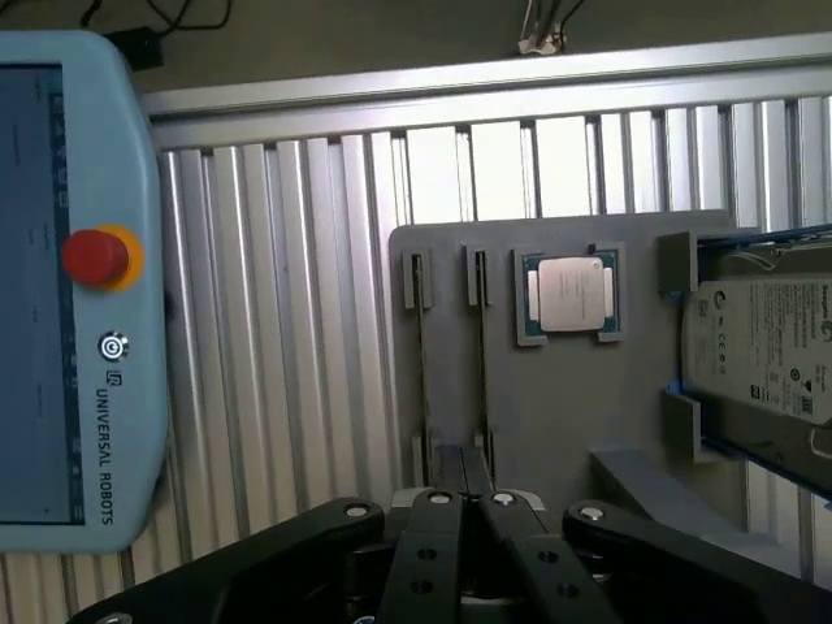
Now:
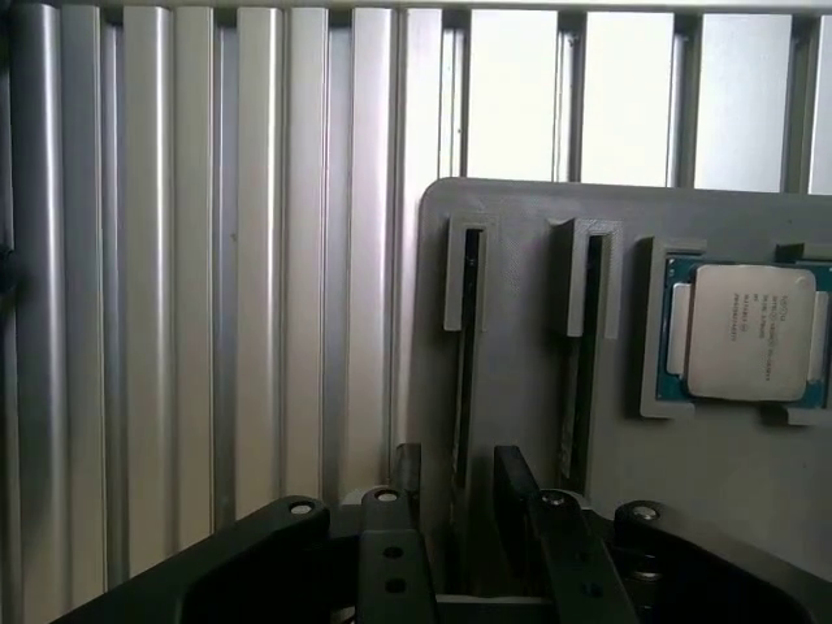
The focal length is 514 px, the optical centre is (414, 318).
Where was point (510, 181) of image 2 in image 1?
[436, 223]
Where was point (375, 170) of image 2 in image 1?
[361, 224]
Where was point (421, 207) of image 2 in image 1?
[389, 243]
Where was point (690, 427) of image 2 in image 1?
[552, 350]
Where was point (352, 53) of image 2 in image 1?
[343, 160]
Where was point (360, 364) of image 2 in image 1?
[364, 334]
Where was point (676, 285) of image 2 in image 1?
[529, 272]
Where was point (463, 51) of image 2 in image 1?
[405, 151]
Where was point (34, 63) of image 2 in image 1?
[166, 184]
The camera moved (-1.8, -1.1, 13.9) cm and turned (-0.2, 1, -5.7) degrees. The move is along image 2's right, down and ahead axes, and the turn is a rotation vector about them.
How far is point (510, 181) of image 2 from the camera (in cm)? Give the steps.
Match in image 1: (436, 223)
Lens distortion: small
With the camera's turn undone = (436, 223) rotated by (0.2, -1, 5.7) degrees = (436, 223)
Parallax in x = 436 − 510 = -74 px
Pixels from centre = 436 − 414 = 22 px
Depth = (focal length × move right − pixels from centre × move ahead) ÷ parallax = (514 × (-1.8) − 22 × 13.9) ÷ (-74) = (-925.2 − 305.8) ÷ (-74) = -1231 ÷ (-74) = 16.6 cm
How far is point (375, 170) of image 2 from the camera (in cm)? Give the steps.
Match in image 1: (361, 224)
Lens distortion: small
With the camera's turn undone = (361, 224) rotated by (0.2, -1, 5.7) degrees = (362, 217)
Parallax in y = 217 − 170 = 47 px
Pixels from centre = 217 − 318 = -101 px
Depth = (focal length × move down − pixels from centre × move ahead) ÷ parallax = (514 × (-1.1) − (-101) × 13.9) ÷ 47 = (-565.4 − (-1403.9)) ÷ 47 = 838.5 ÷ 47 = 17.8 cm
